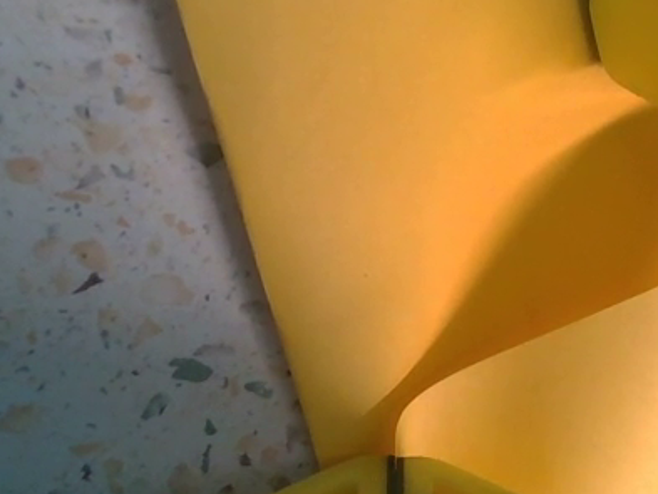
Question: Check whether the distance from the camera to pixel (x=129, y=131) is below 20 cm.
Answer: Yep

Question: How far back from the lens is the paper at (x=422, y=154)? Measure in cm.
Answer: 8.8

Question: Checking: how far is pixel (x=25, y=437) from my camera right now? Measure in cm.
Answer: 7.5

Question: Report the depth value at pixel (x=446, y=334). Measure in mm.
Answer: 94

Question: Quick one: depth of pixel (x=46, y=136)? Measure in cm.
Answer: 7.2

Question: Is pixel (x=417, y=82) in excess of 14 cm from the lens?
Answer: Nope

